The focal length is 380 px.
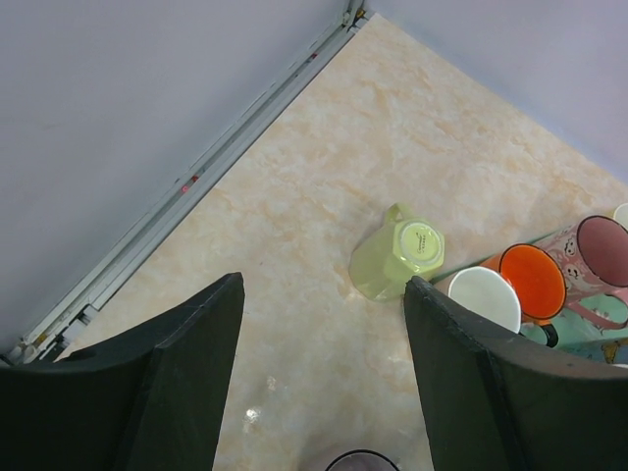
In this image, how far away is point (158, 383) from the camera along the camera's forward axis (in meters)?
0.08

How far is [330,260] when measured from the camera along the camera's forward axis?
0.49 m

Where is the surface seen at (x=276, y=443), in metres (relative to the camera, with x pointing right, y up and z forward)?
(-0.045, -0.220, 0.404)

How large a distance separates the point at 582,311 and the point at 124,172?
0.57 meters

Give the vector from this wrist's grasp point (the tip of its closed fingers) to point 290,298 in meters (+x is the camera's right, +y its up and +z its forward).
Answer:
(-0.035, -0.056, 0.310)

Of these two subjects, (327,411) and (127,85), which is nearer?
(127,85)

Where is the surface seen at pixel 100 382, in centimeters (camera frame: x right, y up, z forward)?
(-3.3, -2.2, 5.7)

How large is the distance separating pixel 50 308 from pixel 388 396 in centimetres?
39.7

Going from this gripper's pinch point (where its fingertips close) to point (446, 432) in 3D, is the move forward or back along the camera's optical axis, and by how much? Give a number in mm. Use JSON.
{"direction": "back", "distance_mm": 54}

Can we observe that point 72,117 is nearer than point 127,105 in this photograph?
Yes

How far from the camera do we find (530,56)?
0.59m

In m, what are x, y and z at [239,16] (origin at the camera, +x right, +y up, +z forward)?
(-0.089, 0.247, 0.426)

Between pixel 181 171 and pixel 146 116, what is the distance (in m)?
0.14

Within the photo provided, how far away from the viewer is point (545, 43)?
569mm

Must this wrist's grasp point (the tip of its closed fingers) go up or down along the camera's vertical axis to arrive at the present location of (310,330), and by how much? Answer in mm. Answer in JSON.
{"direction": "down", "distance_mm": 92}

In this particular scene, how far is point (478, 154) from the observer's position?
601 mm

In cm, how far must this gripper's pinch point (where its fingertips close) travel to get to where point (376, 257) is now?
27.4

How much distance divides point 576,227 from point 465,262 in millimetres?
139

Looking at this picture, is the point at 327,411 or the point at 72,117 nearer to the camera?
the point at 72,117

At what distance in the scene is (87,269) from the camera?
444 millimetres

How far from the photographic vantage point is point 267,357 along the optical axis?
1.415 ft

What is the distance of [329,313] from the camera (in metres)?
0.46

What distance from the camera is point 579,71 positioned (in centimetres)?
57.3

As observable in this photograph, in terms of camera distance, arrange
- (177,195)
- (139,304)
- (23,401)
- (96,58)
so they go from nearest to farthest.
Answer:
(23,401) → (96,58) → (139,304) → (177,195)

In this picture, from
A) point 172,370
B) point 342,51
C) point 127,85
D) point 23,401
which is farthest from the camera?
point 342,51

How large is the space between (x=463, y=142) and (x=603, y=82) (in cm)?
21.7

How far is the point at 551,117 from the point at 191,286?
63.7cm
